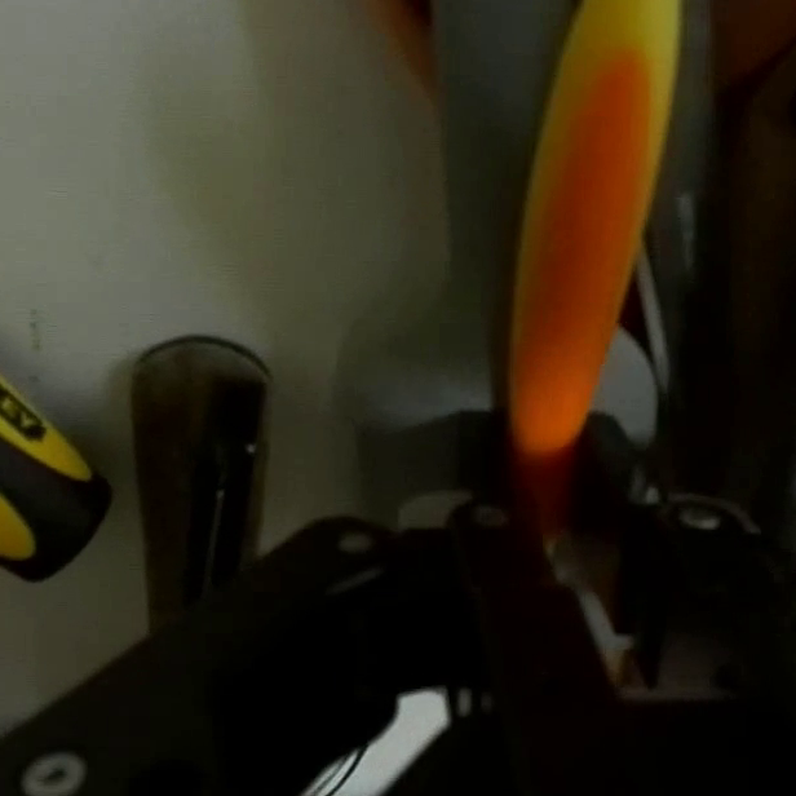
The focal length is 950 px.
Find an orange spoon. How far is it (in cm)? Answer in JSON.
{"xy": [596, 168], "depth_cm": 11.6}
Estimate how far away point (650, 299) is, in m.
0.15
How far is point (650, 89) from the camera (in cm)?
11.3
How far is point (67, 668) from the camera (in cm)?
21.7
